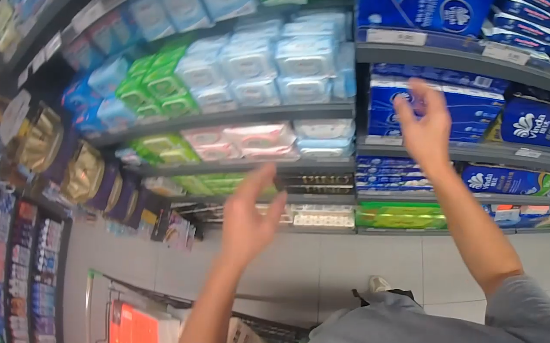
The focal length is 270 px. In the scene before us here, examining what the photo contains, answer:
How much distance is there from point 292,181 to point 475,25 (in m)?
0.836

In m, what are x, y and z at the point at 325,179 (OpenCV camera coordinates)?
(0.191, 0.029, 1.006)

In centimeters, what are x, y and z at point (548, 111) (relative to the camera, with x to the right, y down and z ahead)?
(69.6, -20.2, 41.4)

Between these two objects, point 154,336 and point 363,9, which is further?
point 154,336

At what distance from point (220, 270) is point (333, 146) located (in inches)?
20.12

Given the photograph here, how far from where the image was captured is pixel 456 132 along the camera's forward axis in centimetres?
58.3

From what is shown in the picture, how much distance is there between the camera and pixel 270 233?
34.9cm

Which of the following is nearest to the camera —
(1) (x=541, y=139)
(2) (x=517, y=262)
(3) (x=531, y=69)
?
(2) (x=517, y=262)

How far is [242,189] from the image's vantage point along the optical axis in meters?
0.353

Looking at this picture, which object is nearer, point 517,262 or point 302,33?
point 517,262

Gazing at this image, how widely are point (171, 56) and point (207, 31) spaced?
0.356 feet

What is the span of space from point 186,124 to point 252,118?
0.698 feet

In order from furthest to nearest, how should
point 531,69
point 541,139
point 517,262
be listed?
point 541,139, point 531,69, point 517,262

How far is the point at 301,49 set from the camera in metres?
0.471

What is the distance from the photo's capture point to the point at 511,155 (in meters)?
0.602

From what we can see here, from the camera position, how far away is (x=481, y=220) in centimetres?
28.6

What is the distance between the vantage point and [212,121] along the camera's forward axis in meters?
0.732

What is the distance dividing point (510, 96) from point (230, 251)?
68.9cm

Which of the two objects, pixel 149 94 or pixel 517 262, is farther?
pixel 149 94

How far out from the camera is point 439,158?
1.052 feet

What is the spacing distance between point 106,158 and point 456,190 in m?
1.125

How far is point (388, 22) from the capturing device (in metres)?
0.361

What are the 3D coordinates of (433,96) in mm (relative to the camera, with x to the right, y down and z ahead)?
(220, -117, 327)
